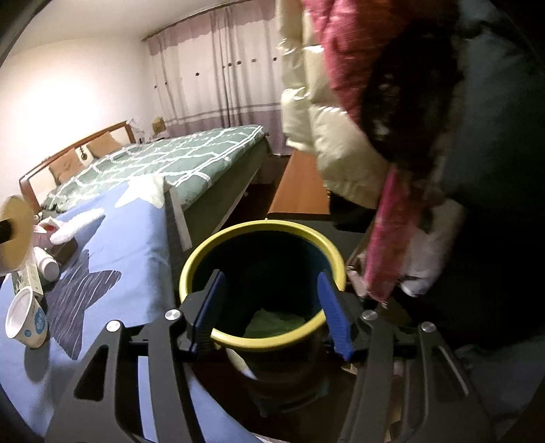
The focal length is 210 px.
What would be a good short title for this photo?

Gripper Over a Yellow-Rimmed Bin

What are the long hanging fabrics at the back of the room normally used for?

Curtains are used to cover windows for privacy and to block light.

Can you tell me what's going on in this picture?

Dark gripper fingers reach toward a round, yellow-rimmed bin with a dark inside, next to a table with a blue covering, with a bed and curtains in the background.

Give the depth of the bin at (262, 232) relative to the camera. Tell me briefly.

Approximately 0.38 metres.

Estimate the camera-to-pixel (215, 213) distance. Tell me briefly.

I'd say 1.18 metres.

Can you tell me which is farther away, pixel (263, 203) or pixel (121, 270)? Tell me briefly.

The more distant is pixel (263, 203).

